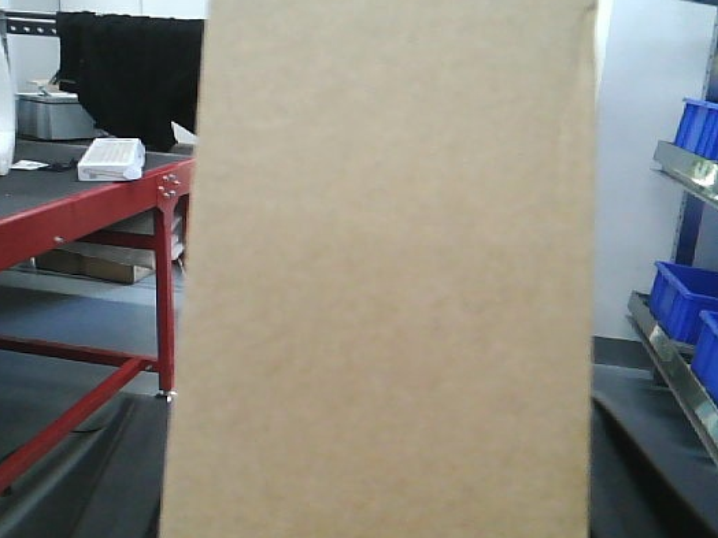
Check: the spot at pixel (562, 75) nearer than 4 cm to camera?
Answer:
No
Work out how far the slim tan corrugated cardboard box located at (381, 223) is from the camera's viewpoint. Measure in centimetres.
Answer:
7.8 cm
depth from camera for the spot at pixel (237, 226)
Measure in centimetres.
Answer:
7.8 cm
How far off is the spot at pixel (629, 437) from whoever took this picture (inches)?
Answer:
3.6 in
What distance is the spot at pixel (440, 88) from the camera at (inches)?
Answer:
3.1 in
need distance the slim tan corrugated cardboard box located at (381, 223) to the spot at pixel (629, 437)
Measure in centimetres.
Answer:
4.5 cm
